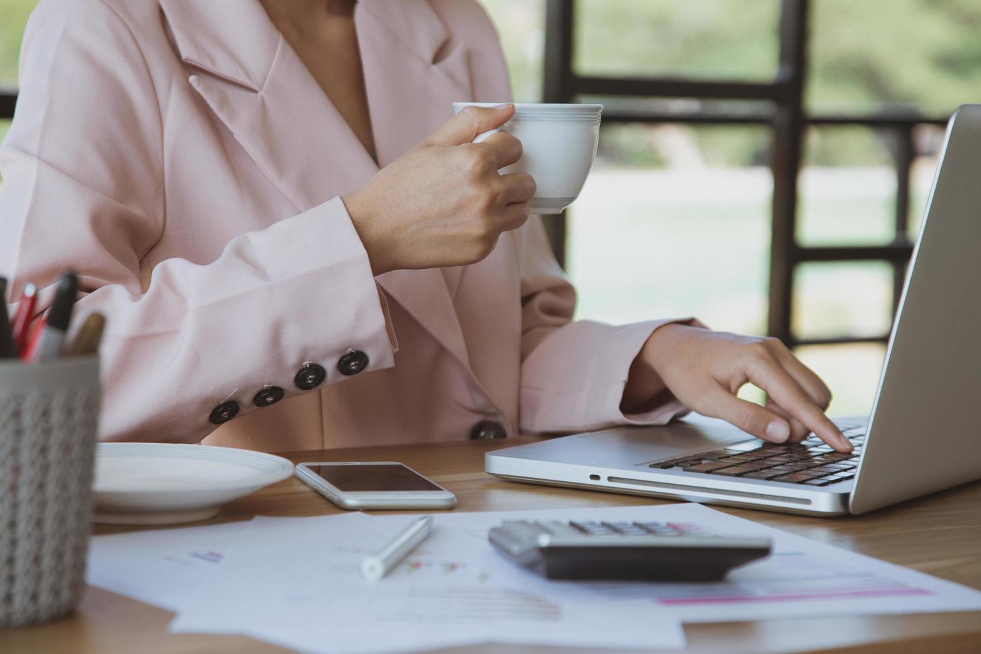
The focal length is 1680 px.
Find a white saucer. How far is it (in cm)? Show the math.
Location: (177, 480)
Edges: (94, 488), (292, 469)
Apparent span = √((292 - 94)² + (488 - 469)²) = 199 px
Physical span ≈ 12.3 cm
Depth = focal length · physical span / apparent span = 1680 · 12.3 / 199 = 103.8 cm
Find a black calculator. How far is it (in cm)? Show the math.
Location: (625, 549)
Edges: (492, 543), (766, 555)
Apparent span = √((766 - 492)² + (555 - 543)²) = 274 px
Physical span ≈ 14.7 cm
Depth = focal length · physical span / apparent span = 1680 · 14.7 / 274 = 90.1 cm
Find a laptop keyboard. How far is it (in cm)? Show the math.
Location: (778, 462)
Edges: (650, 466), (860, 454)
Apparent span = √((860 - 650)² + (466 - 454)²) = 210 px
Physical span ≈ 14.6 cm
Depth = focal length · physical span / apparent span = 1680 · 14.6 / 210 = 116.8 cm
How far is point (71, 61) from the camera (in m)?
1.293
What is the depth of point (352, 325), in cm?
117.5
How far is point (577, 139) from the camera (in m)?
1.163
